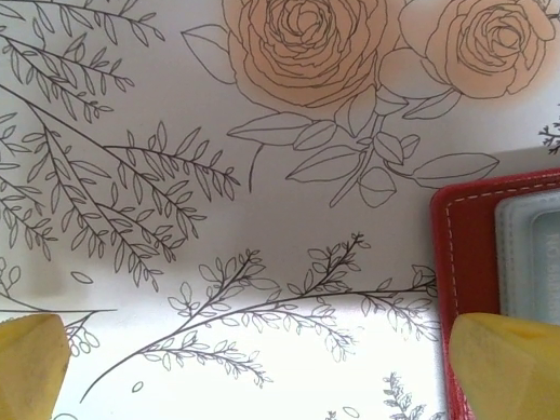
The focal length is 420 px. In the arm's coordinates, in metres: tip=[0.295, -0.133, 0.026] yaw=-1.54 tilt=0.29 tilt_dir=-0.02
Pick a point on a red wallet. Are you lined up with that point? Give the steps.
Red wallet: pixel (463, 208)
Spot straight below the gripper: (273, 301)
Gap right in the picture ~ 0.044 m
Gap up in the picture ~ 0.025 m
Picture right, in the arm's axes = (cos(yaw), sin(yaw)) = (cos(-1.54), sin(-1.54)) = (0.031, -1.000)
Picture up, in the arm's axes = (-sin(yaw), cos(yaw)) = (1.000, 0.031)
Move = gap right * picture right + gap up * picture up = 0.044 * (0.031, -1.000) + 0.025 * (1.000, 0.031) = (0.026, -0.043) m
Target = tip + move = (0.295, -0.133) + (0.026, -0.043) = (0.321, -0.176) m
Distance to move = sqrt(0.026**2 + (-0.043)**2) = 0.050 m
Lined up (within 0.02 m)? 0.050 >= 0.02, so no
